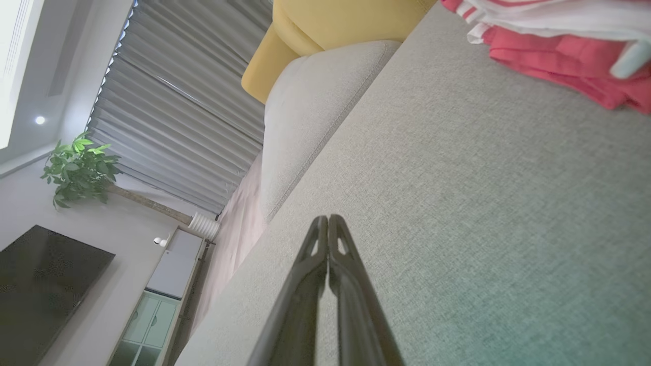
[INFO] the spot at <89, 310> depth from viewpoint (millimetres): 1955
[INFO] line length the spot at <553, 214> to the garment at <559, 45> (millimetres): 87
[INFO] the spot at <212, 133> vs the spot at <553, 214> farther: spot at <212, 133>
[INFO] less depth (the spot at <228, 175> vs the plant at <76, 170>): plant at <76, 170>
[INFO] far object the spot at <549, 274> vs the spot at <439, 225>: spot at <439, 225>
